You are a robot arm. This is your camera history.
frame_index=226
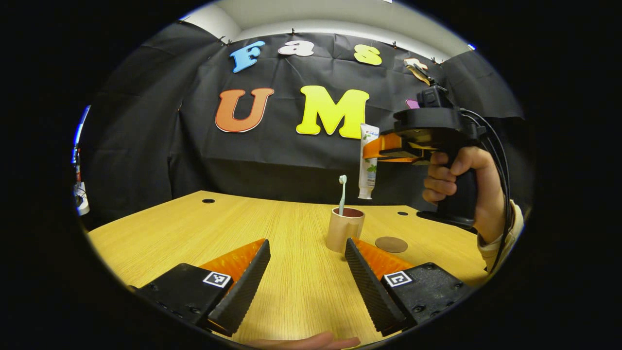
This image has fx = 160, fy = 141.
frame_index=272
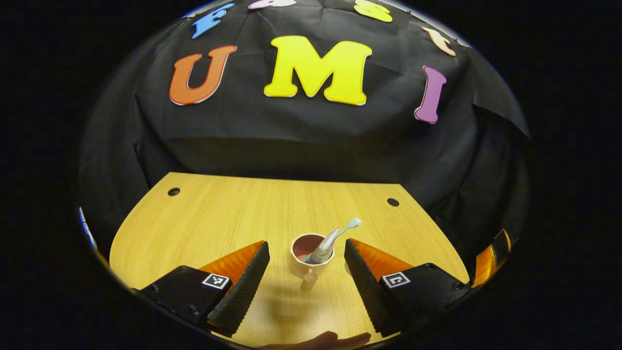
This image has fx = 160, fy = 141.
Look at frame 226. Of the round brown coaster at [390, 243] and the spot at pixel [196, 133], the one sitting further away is the spot at pixel [196, 133].
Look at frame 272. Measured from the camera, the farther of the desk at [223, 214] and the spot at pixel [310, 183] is the spot at pixel [310, 183].
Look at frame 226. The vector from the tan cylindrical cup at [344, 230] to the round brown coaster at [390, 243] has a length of 157 millimeters.
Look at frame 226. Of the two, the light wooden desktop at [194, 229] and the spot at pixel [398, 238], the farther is the spot at pixel [398, 238].
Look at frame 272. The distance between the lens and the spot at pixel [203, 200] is 406 millimeters.
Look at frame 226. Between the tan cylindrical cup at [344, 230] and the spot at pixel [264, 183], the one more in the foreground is the tan cylindrical cup at [344, 230].
